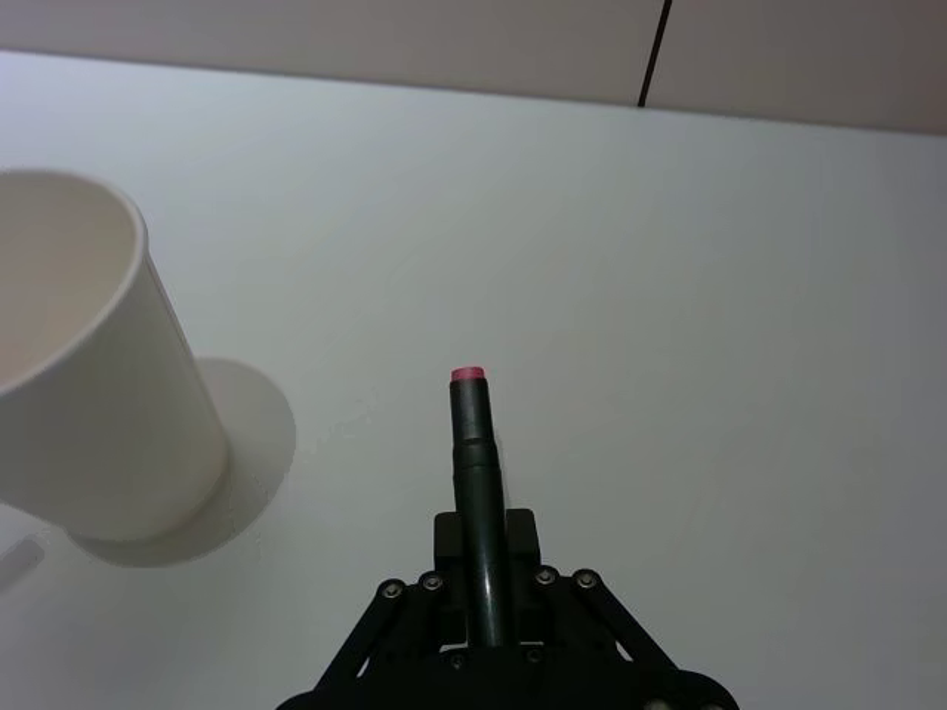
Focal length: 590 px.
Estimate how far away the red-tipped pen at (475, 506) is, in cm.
17.6
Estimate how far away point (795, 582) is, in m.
0.223
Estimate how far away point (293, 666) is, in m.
0.209
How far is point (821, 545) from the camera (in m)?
0.230
